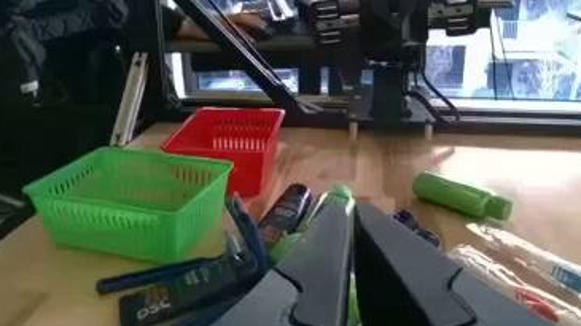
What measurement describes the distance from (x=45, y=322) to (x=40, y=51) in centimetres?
62.1

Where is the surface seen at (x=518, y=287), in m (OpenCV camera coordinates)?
(0.171, 0.093, 0.387)

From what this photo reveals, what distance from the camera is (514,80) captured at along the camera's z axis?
347.8 centimetres

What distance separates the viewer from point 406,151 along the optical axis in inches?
26.59

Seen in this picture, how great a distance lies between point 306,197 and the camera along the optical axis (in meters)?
0.50

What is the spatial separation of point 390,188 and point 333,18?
20.0cm

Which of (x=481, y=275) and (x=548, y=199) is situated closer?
(x=481, y=275)

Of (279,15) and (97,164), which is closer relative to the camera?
(97,164)

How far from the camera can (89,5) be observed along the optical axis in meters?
0.96

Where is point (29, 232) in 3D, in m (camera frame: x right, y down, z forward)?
(-0.241, 0.064, 0.489)

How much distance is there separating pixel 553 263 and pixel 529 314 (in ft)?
1.30

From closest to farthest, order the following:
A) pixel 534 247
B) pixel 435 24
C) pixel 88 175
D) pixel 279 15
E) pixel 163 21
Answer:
pixel 534 247
pixel 88 175
pixel 435 24
pixel 163 21
pixel 279 15

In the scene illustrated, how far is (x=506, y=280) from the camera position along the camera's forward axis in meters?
0.40

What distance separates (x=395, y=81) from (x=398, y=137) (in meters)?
0.08

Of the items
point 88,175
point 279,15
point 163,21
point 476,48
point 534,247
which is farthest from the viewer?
point 476,48

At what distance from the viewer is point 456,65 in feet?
11.60

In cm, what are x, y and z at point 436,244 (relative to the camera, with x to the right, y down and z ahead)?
(13.0, 7.1, 45.6)

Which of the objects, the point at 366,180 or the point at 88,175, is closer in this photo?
the point at 88,175

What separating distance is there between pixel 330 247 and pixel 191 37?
2.896 ft

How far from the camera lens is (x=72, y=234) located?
0.45 metres

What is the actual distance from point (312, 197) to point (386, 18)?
0.20 meters

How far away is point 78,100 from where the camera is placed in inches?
34.23

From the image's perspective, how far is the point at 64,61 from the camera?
0.92 m
